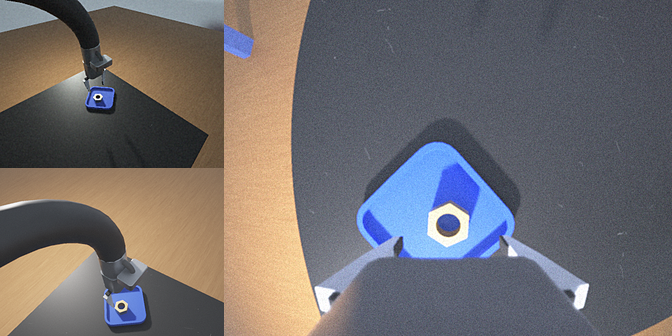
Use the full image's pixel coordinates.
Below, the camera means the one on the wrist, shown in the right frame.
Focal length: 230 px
the camera and the nut at 446,234 more than 0.4 metres apart? Return a boolean. Answer: False
Quick one: the tray at 428,191 or the spot at 242,187, which is farther out from the camera? Answer: The spot at 242,187
Can you tell if the spot at 348,221 is more than 0.18 metres away from the camera? Return a boolean. Answer: True
How much farther into the scene does the spot at 307,282 lie than the spot at 628,130 in metres? Round it. Answer: Approximately 1.03 metres
Work out how far the tray at 428,191 is from the nut at 446,234. [metres] Round it. Answer: Approximately 0.05 metres
What is the direct line distance between the spot at 577,168 and the spot at 348,221 in metres? Round it. Answer: Approximately 0.27 metres
Work out how far the spot at 333,237 is from the camera's viewpoint. [metres] Round it. Answer: Approximately 0.25 metres
What's the distance to the spot at 577,168 from the camera position in metres? Round it. Answer: Approximately 0.23 metres
